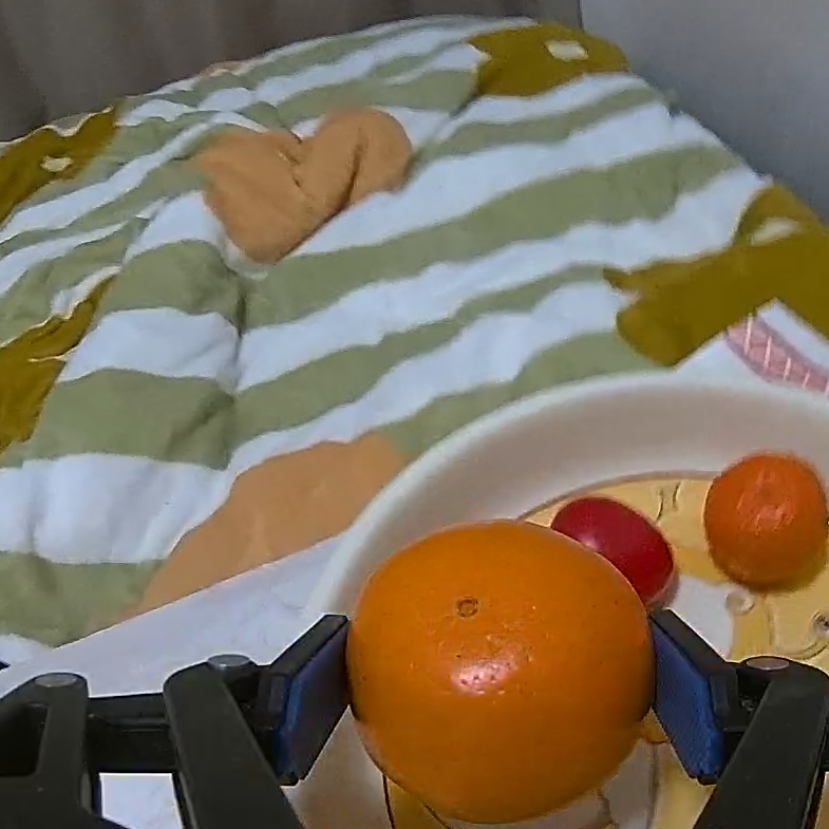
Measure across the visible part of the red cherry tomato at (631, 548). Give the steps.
Real span ≈ 3.5 cm
Opposite edges: (571, 501), (671, 580)
Span in the image = √((671 - 571)² + (580 - 501)²) = 127 px
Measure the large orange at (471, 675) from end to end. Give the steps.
Real span ≈ 5.3 cm
Opposite edges: (351, 693), (651, 650)
Span in the image = √((651 - 351)² + (693 - 650)²) = 303 px
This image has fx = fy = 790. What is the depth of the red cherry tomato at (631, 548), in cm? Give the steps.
Depth = focal length × real span / span in the image = 790 × 3.5 / 127 = 21.8 cm
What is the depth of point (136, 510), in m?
0.471
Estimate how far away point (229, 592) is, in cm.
26.1
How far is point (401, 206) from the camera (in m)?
0.703
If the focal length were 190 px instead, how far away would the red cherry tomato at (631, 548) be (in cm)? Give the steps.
Depth = focal length × real span / span in the image = 190 × 3.5 / 127 = 5.2 cm
